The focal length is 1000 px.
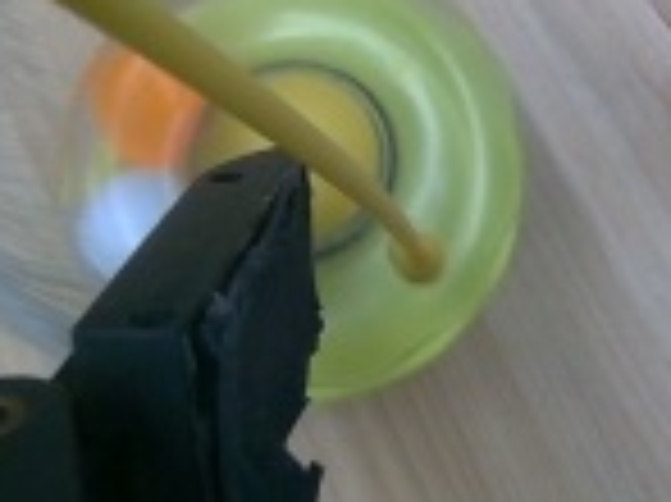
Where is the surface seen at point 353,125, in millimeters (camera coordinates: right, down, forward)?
(4, -24, 192)

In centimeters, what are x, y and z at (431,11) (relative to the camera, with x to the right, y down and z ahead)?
(1.9, -4.9, 19.8)

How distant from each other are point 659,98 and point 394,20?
8.6cm

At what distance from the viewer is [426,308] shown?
193 mm

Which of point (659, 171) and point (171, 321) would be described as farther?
point (659, 171)

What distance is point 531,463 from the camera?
0.764 ft

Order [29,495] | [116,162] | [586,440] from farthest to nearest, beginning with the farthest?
[586,440] > [116,162] > [29,495]

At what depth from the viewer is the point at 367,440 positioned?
233 millimetres

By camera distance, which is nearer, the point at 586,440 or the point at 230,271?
the point at 230,271

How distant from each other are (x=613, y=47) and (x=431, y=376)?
0.09 m

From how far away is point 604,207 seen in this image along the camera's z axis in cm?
23.9

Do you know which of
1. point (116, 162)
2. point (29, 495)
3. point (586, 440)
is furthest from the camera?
point (586, 440)

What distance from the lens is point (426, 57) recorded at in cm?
19.3

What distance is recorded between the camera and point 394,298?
0.19 metres

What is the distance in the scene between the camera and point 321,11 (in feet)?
0.64

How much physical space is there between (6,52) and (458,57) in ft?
0.36

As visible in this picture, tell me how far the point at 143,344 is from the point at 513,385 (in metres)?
0.17

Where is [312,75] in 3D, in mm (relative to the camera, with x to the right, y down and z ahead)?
(-4, -34, 194)

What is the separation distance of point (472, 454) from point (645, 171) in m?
0.08

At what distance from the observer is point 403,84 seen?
192 mm

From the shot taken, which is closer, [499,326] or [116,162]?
[116,162]

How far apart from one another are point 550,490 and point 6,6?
170 millimetres

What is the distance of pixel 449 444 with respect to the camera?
0.765ft
